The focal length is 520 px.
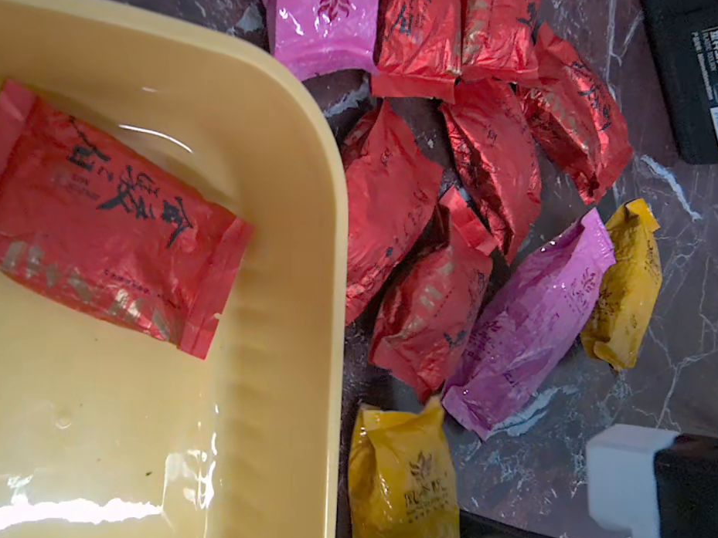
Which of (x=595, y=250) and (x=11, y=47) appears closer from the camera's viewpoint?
(x=11, y=47)

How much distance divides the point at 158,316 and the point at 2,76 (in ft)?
0.289

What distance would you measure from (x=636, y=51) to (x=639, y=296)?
7.25 inches

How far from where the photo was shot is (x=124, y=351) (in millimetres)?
190

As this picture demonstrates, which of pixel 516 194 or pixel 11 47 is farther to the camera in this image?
pixel 516 194

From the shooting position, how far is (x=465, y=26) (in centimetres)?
28.8

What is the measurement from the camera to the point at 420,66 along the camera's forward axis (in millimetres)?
273

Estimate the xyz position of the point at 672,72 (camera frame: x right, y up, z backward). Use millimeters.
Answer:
(235, 144, -473)

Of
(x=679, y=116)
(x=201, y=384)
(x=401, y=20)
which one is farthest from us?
(x=679, y=116)

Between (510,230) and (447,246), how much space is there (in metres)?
0.062

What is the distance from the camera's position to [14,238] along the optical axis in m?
0.140

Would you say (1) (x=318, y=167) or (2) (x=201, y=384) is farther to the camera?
(2) (x=201, y=384)

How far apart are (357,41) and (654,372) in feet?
1.372

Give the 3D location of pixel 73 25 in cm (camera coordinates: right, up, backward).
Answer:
(-7.4, 6.0, -12.3)

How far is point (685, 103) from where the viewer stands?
1.587ft

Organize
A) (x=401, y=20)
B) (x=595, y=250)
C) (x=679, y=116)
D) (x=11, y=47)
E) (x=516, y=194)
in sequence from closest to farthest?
(x=11, y=47), (x=401, y=20), (x=516, y=194), (x=595, y=250), (x=679, y=116)

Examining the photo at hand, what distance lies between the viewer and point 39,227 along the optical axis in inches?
5.66

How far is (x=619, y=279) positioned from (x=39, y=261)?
372 mm

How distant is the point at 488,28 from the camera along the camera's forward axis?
0.291m

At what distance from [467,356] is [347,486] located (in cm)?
10.2

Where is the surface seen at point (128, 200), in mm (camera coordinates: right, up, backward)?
(-76, 21, -159)

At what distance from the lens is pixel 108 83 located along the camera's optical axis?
0.515 feet

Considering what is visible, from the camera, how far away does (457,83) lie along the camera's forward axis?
308mm
